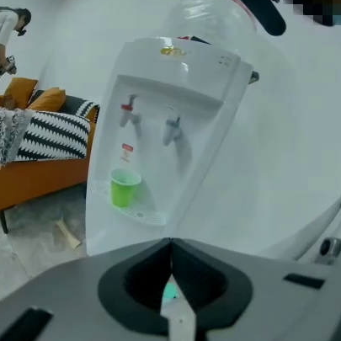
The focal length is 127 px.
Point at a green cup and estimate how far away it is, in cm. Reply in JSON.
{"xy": [125, 189], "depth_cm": 25.8}
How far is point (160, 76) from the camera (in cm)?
20.7
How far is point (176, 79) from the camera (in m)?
0.201
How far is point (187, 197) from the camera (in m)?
0.260
